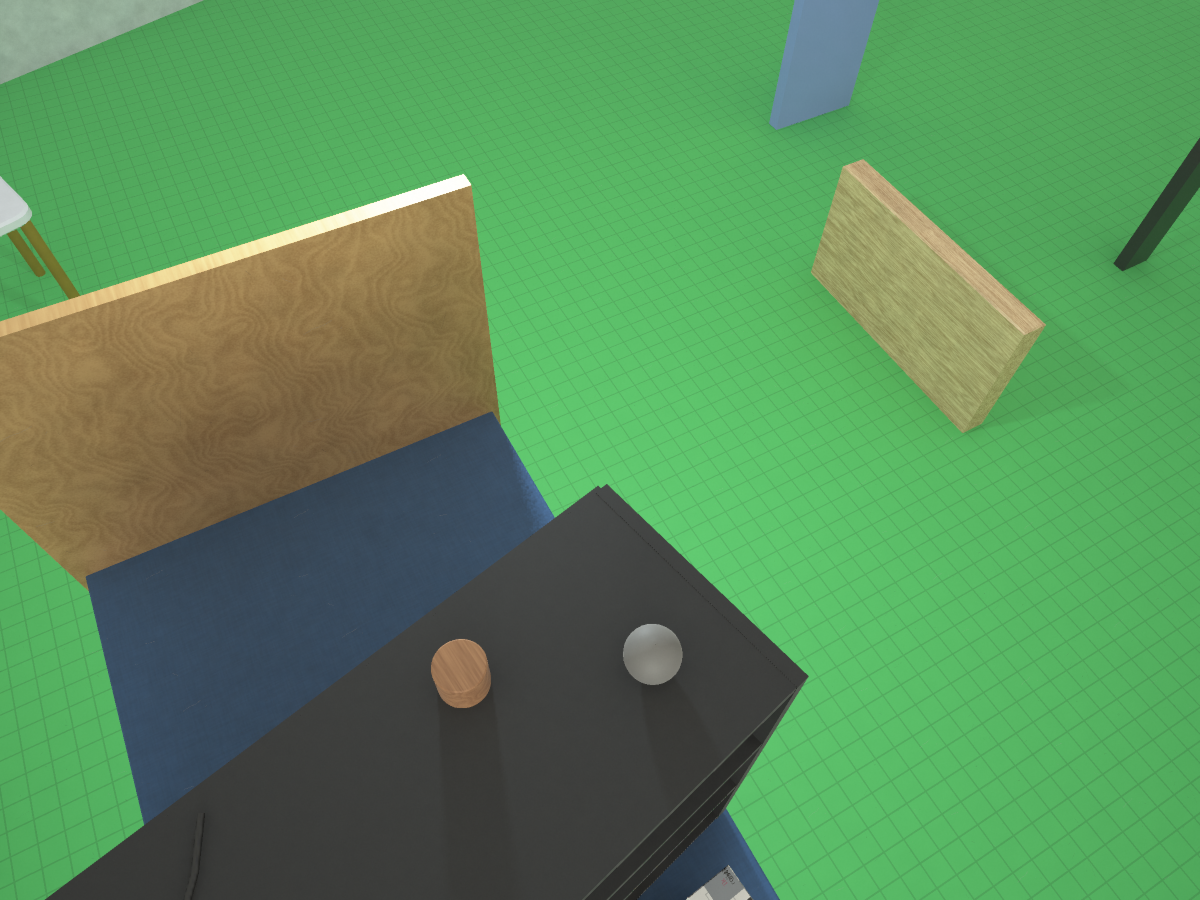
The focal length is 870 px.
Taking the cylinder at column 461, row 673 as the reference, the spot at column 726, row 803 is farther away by 32.2 centimeters.
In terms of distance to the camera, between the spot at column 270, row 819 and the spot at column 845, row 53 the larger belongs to the spot at column 845, row 53.
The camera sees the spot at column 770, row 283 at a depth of 258.5 centimeters.
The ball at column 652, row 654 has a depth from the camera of 56.4 centimeters.
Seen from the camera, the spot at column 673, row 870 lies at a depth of 91.1 centimeters.
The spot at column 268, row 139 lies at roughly 291.7 centimeters from the camera.
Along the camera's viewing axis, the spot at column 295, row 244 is 87.1 centimeters out.
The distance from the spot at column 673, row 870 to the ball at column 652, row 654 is 46.6 centimeters.
